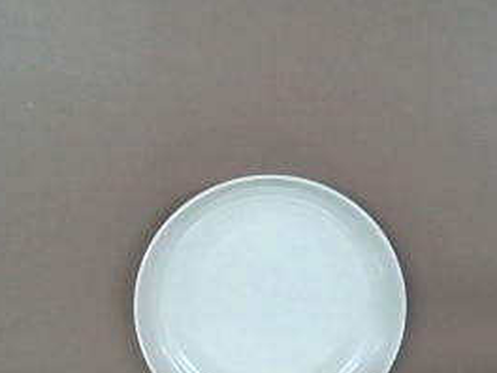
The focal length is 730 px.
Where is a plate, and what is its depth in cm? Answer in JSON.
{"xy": [272, 300], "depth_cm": 55.1}
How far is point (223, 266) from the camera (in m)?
0.546
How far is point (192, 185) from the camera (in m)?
0.540
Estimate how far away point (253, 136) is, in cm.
53.4
